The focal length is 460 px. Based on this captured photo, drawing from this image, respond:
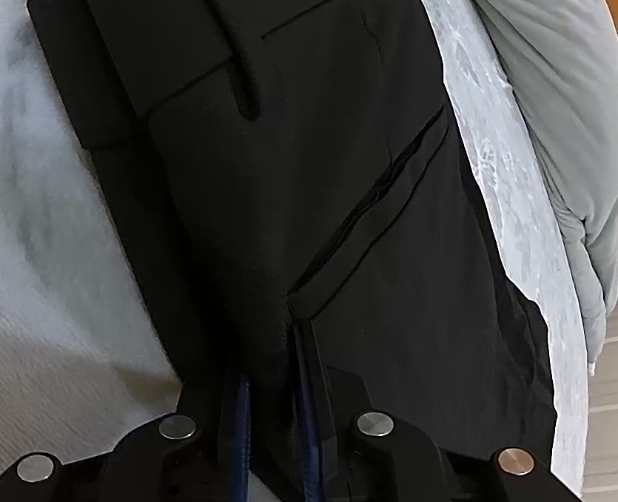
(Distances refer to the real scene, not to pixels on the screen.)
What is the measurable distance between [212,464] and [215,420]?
0.011m

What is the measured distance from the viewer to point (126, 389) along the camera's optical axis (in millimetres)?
96

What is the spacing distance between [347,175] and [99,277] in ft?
0.339

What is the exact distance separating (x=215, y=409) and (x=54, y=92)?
0.260 feet

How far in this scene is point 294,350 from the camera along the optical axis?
111 millimetres

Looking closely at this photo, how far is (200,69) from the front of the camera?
0.096 metres

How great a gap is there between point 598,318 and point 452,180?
1.294 m

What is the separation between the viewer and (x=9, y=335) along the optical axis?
0.075 meters

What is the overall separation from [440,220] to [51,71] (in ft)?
0.646

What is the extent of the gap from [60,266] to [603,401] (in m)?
2.284

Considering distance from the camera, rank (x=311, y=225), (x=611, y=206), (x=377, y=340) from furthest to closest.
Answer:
(x=611, y=206) → (x=377, y=340) → (x=311, y=225)

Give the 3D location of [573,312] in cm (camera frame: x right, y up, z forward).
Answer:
(66.0, -15.9, 99.9)

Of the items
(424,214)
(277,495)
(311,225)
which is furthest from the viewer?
(424,214)

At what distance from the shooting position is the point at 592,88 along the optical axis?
726 millimetres

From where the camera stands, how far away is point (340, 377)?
0.097 m

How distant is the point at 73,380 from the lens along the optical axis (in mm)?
85

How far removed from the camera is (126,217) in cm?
10.0

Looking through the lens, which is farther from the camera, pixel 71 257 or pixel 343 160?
pixel 343 160

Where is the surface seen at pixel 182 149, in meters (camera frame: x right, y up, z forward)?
(-0.028, 0.022, 0.097)

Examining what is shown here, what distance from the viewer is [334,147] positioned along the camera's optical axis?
0.534 feet

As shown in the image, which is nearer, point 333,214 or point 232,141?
point 232,141

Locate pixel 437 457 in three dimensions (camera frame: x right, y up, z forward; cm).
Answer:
(2.2, -3.5, 7.1)

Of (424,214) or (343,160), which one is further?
(424,214)
